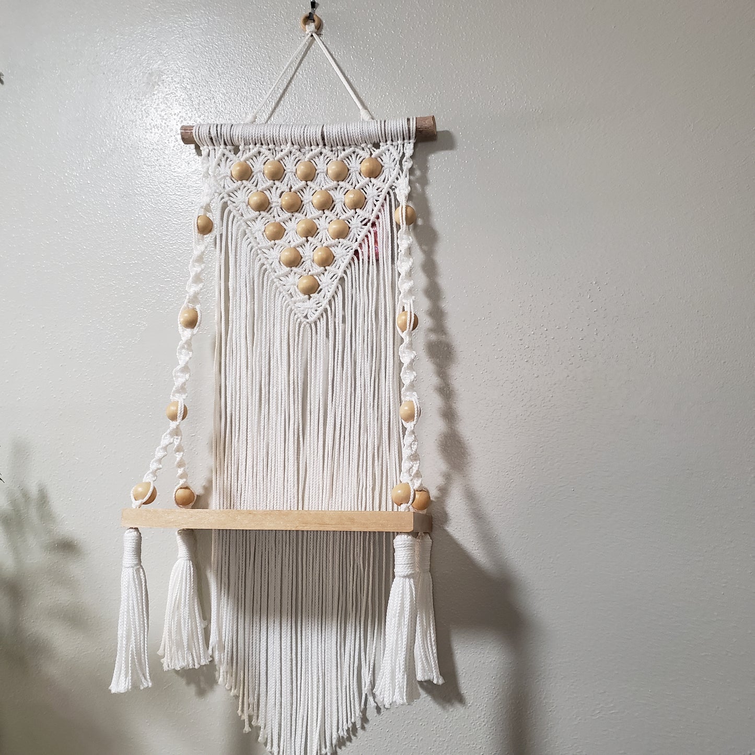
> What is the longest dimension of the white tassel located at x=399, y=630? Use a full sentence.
Lengthwise, the white tassel located at x=399, y=630 comes in at around 18.6 cm.
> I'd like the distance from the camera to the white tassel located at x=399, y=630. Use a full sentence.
The white tassel located at x=399, y=630 is at a depth of 109.5 cm.
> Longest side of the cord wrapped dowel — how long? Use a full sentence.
A ruler laid along the cord wrapped dowel would read about 30.7 cm.
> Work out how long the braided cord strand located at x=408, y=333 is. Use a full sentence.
A ruler laid along the braided cord strand located at x=408, y=333 would read about 44.7 cm.
